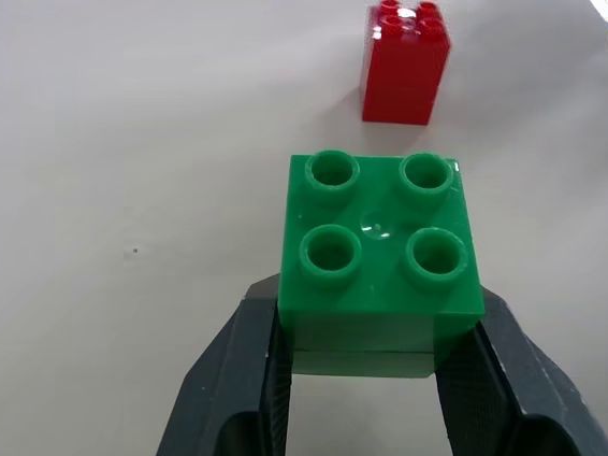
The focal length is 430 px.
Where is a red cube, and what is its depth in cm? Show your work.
Position in the image: (405, 61)
Opposite edges: (365, 59), (445, 65)
Span in the image = sqrt((445 - 365)**2 + (65 - 59)**2) = 80 px
Actual span ~ 3.4 cm
Depth = focal length * actual span / span in the image = 430 * 3.4 / 80 = 18.3 cm
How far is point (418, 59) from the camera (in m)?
0.178
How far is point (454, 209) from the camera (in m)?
0.077
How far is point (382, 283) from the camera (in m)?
0.071
